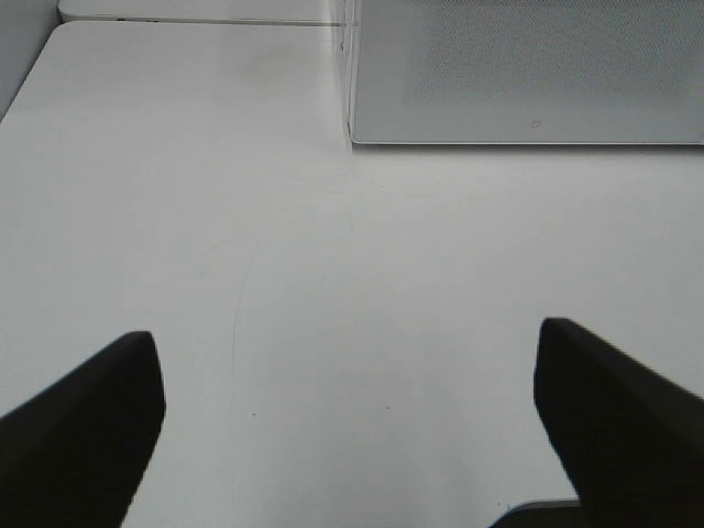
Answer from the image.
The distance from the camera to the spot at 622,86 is 0.495 meters.
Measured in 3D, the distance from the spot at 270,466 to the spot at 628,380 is 0.288 meters.
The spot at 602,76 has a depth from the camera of 0.485 meters.
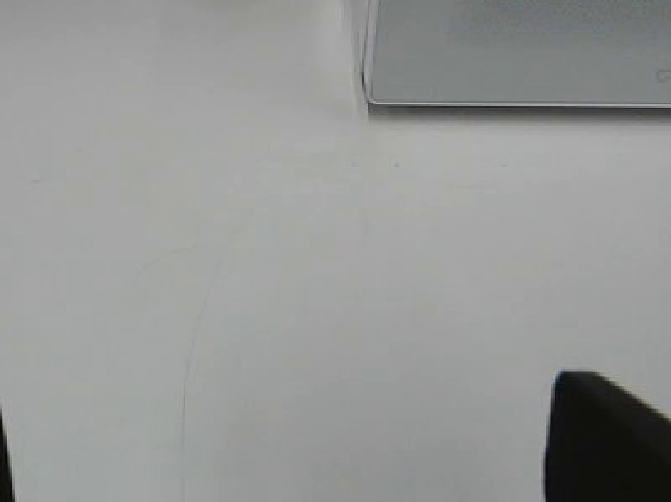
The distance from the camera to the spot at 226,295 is 0.438 meters.
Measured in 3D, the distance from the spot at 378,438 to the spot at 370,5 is 0.250 meters.
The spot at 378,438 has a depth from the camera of 0.387 meters.
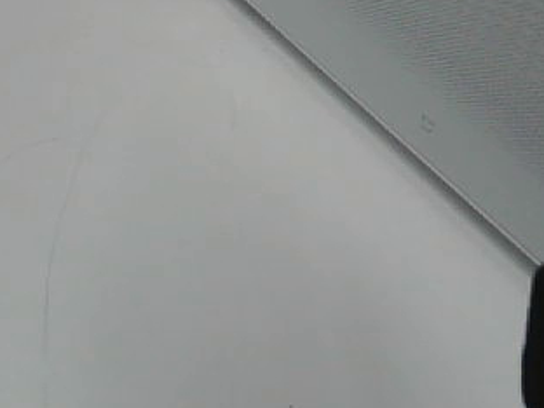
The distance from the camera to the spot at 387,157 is 0.460 meters.
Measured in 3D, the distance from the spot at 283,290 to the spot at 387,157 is 0.101 meters.
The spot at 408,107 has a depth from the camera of 0.442 meters.
